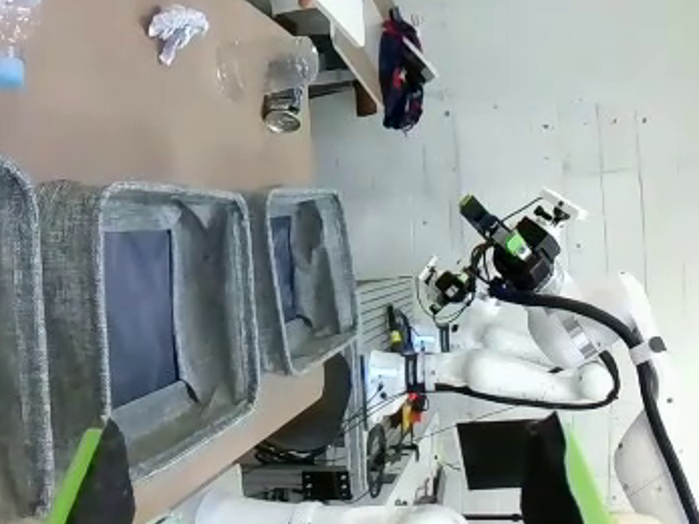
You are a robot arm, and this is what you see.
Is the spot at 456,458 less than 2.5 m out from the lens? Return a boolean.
false

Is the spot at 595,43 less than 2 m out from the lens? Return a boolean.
false

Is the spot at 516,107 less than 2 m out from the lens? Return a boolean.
false

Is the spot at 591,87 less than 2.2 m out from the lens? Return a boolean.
false

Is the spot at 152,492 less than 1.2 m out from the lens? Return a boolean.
true

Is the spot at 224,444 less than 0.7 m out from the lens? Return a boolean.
false

